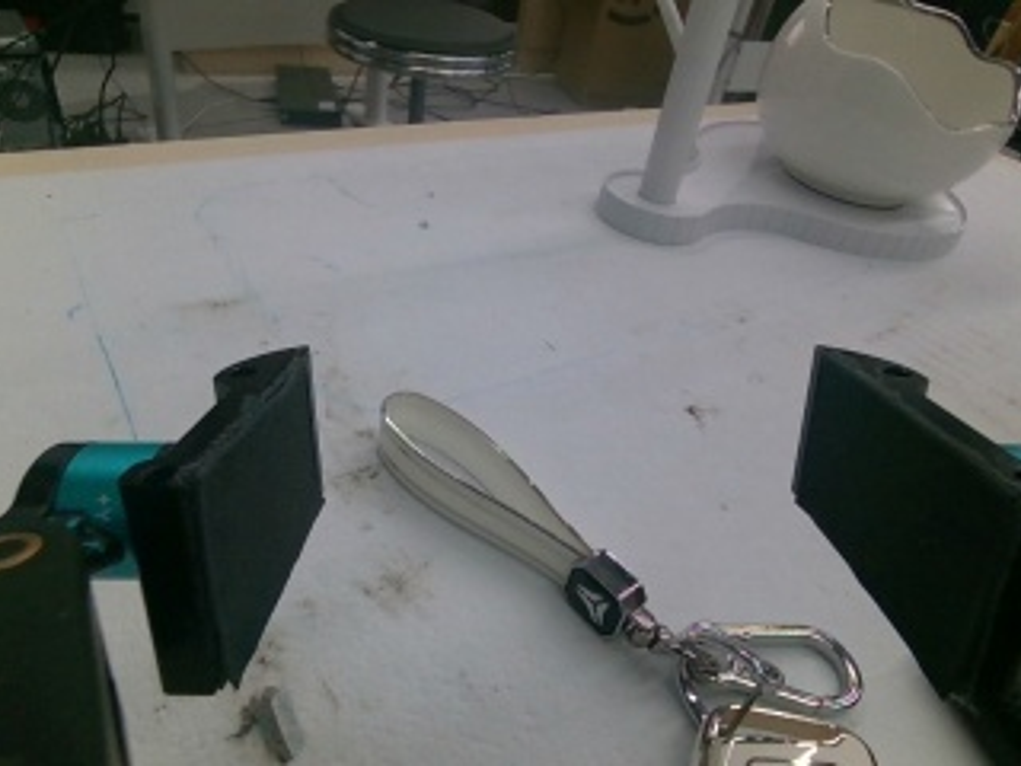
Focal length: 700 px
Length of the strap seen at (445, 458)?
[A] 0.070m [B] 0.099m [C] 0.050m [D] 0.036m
A

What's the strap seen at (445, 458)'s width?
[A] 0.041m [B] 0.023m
B

